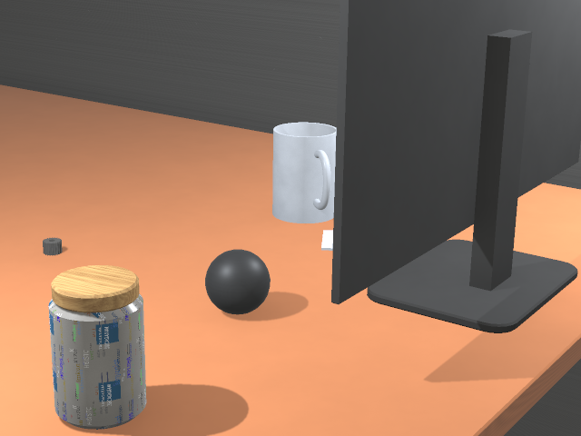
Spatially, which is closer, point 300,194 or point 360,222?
point 360,222

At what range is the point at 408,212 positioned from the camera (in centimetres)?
98.5

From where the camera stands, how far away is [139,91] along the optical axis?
1.984 metres

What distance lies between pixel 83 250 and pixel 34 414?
401mm

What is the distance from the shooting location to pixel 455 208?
1073 millimetres

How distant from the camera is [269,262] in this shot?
122.8 centimetres

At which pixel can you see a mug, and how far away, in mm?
(303, 173), 1343 mm

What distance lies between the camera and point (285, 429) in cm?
86.0

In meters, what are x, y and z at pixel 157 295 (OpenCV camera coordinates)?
(-0.142, 0.083, 1.126)

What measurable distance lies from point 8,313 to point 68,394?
25.8cm

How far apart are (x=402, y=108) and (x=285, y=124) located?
47.3 centimetres

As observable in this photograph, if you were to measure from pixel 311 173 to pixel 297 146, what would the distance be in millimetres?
39

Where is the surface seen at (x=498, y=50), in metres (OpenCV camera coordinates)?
(0.208, -0.168, 1.053)

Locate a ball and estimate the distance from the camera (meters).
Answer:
(237, 282), 1.044 meters

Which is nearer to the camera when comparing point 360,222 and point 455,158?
point 360,222

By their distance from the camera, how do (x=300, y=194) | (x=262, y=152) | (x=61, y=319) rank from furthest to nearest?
(x=262, y=152)
(x=300, y=194)
(x=61, y=319)

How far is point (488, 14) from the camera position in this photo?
1052 millimetres

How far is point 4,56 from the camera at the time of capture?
217.8cm

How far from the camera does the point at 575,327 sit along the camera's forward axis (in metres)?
1.064
